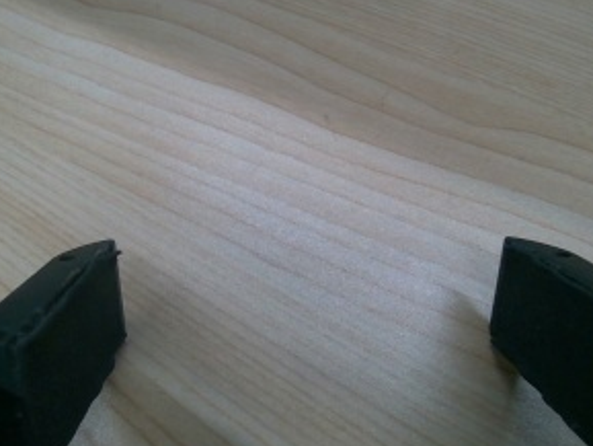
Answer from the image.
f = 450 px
What's the distance from my viewpoint to the spot at (403, 169)? Answer in inches. Reply in plain English. -> The z-distance from the camera to the spot at (403, 169) is 5.1 inches.
Between the spot at (265, 358) and the spot at (403, 169), how far is it? Answer in inches. Reply in plain English. -> The straight-line distance between the spot at (403, 169) and the spot at (265, 358) is 2.6 inches.
Depth reading at the spot at (31, 190)? Answer in inches. Reply in plain English. -> The spot at (31, 190) sits 4.7 inches from the camera.
Guess how far the spot at (265, 358) is from the lens. Answer in inches. Reply in plain English. -> From the lens, the spot at (265, 358) is about 4.0 inches away.
What distance separates the spot at (275, 202) from the spot at (31, 190)? Answer in inches. Reply in plain English. -> The spot at (31, 190) lies at a distance from the spot at (275, 202) of about 2.7 inches.
The spot at (275, 202): more than 9.1 inches from the lens or not? -> nope
What distance separates the spot at (394, 116) from the spot at (183, 216)? Answer in inches. Reply in plain English. -> The actual distance between the spot at (394, 116) and the spot at (183, 216) is close to 2.8 inches.
What's the distance to the spot at (128, 124) from the camera position? Answer in inches. Reply in plain English. -> From the viewpoint of this photo, the spot at (128, 124) is 5.1 inches away.
